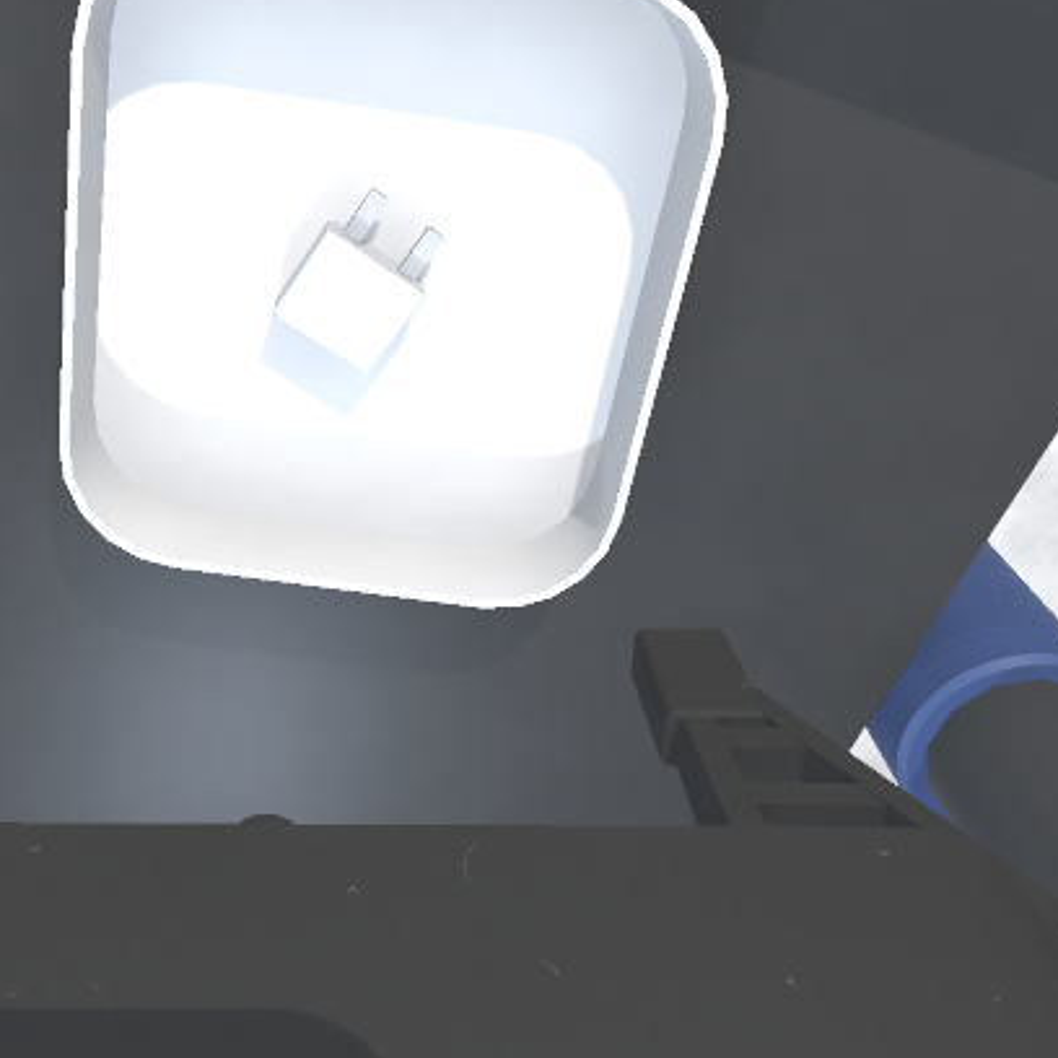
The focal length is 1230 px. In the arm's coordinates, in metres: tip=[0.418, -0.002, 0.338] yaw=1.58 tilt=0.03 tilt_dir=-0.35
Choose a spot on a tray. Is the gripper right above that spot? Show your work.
Tray: pixel (289, 138)
Going straight down, the gripper lands at: (307, 152)
Gap right in the picture ≈ -0.006 m
Gap up in the picture ≈ 0.005 m
Picture right, in the arm's axes = (cos(yaw), sin(yaw)) = (cos(1.58), sin(1.58)) = (-0.009, 1.000)
Picture up, in the arm's axes = (-sin(yaw), cos(yaw)) = (-1.000, -0.009)
Move = gap right · picture right + gap up · picture up = -0.006 · (-0.009, 1.000) + 0.005 · (-1.000, -0.009) = (-0.005, -0.006) m
New position = tip + move = (0.418, -0.002) + (-0.005, -0.006) = (0.413, -0.008) m
Length of the move = √((-0.005)² + (-0.006)²) = 0.008 m
Lined up (within 0.02 m)? 0.008 < 0.02, so yes
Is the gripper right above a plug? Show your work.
Plug: pixel (356, 289)
Going straight down, the gripper lands at: (307, 152)
Gap right in the picture ≈ 0.017 m
Gap up in the picture ≈ -0.039 m
Picture right, in the arm's axes = (cos(yaw), sin(yaw)) = (cos(1.58), sin(1.58)) = (-0.009, 1.000)
Picture up, in the arm's axes = (-sin(yaw), cos(yaw)) = (-1.000, -0.009)
Move = gap right · picture right + gap up · picture up = 0.017 · (-0.009, 1.000) + (-0.039) · (-1.000, -0.009) = (0.039, 0.017) m
New position = tip + move = (0.418, -0.002) + (0.039, 0.017) = (0.457, 0.015) m
Length of the move = √(0.039² + 0.017²) = 0.043 m
Lined up (within 0.02 m)? 0.043 ≥ 0.02, so no
